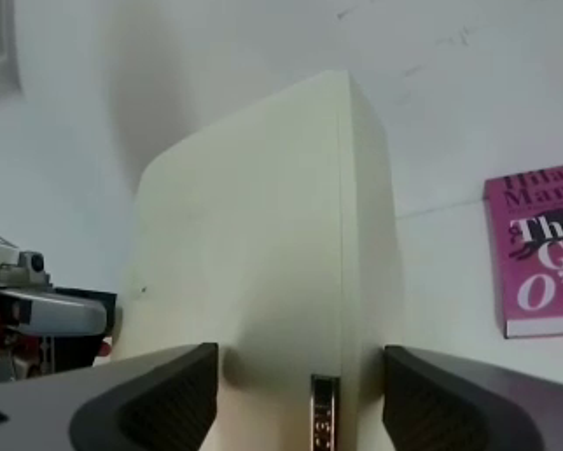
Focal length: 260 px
The camera is separated from point (268, 46) by 34.0 centimetres.
Comparing point (446, 341) and the folder at (261, 271), the smaller distance from the camera belongs to the folder at (261, 271).
Point (350, 408) is at a depth of 7.2 centimetres.
Of point (84, 173) and point (191, 114), the more distant from the viewpoint is point (84, 173).
Seen from the camera, point (240, 210) lies at a depth of 11.2 centimetres.
Point (140, 161) has a depth from the camera of 60.5 centimetres.
Measured point to point, the folder at (261, 271) and point (191, 114) are 45.9 centimetres apart.
